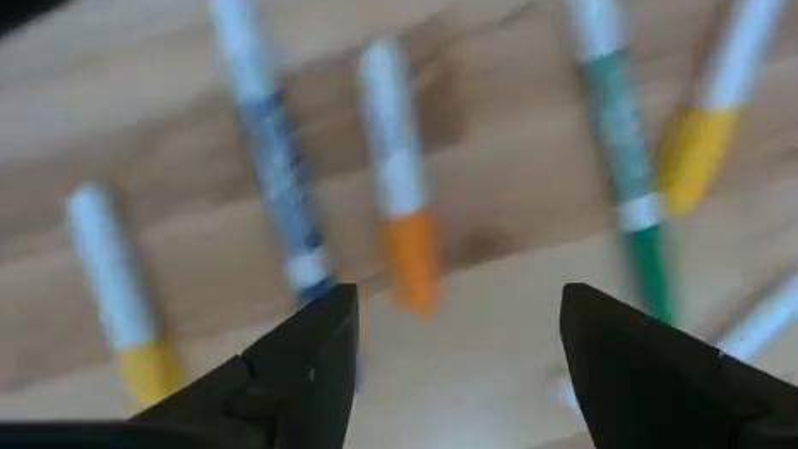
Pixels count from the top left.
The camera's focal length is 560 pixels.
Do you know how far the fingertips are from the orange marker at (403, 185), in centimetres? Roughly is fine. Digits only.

7

